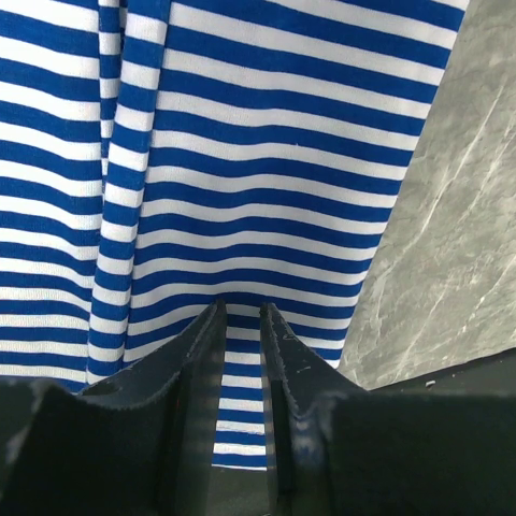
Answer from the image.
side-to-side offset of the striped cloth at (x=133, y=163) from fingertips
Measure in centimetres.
left by 2.8 centimetres

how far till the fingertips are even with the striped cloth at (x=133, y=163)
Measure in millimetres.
approx. 11 millimetres

